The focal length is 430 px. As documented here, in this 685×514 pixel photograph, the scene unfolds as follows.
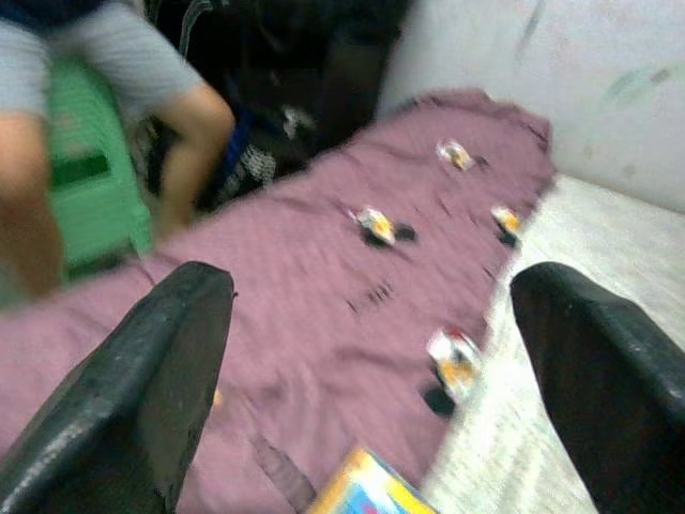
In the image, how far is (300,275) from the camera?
638 mm

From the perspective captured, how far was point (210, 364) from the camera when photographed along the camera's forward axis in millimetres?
88

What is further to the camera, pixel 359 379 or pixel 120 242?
pixel 120 242

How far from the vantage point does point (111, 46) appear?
2.975 ft

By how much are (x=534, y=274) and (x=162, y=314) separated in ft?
0.247

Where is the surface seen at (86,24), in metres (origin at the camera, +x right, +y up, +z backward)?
(-0.517, 0.461, -0.880)

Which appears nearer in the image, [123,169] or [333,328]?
[333,328]

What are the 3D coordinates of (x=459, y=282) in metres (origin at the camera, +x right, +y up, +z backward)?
(0.182, -0.045, -0.685)

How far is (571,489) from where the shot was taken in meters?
0.450

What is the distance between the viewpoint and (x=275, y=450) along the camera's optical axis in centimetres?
37.6

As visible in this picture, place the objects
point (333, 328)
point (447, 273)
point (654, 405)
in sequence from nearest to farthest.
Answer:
point (654, 405)
point (333, 328)
point (447, 273)

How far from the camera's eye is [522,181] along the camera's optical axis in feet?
3.448

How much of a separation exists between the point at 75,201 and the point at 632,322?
113.3cm

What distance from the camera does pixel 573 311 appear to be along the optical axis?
0.079 m

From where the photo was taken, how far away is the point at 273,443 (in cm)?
38.2

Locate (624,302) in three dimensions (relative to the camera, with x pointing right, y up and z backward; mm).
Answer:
(48, -8, -75)

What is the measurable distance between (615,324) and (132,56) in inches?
42.33

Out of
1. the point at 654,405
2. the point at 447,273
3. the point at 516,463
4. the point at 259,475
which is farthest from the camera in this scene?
the point at 447,273

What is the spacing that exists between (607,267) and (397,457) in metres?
0.656

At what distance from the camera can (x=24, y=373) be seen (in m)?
0.422

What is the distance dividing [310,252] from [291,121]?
2.213 feet

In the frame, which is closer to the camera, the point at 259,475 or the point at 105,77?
the point at 259,475

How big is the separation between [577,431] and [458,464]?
1.399ft
